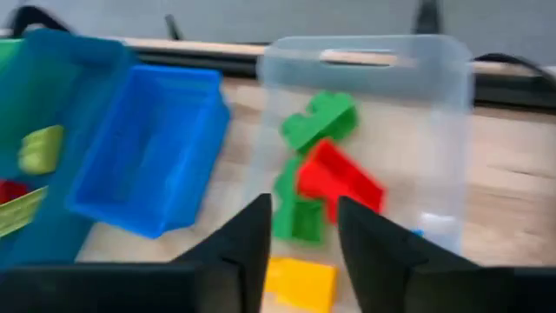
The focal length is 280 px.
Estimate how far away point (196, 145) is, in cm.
23.9
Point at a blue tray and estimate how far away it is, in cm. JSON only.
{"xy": [137, 190], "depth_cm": 30.2}
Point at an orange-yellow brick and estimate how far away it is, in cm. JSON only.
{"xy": [300, 282], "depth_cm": 19.2}
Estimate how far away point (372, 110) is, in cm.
25.8
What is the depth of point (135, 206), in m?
0.296
